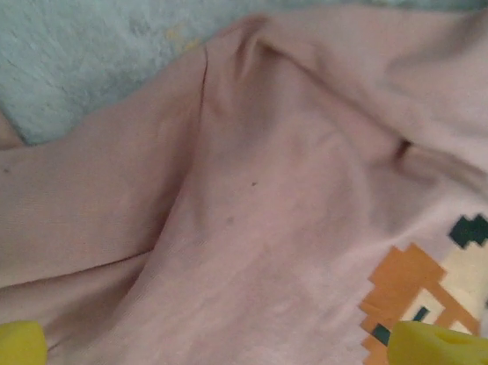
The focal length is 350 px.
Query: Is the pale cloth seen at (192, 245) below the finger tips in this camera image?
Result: no
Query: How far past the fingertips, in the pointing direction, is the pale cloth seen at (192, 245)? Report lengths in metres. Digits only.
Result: 0.056
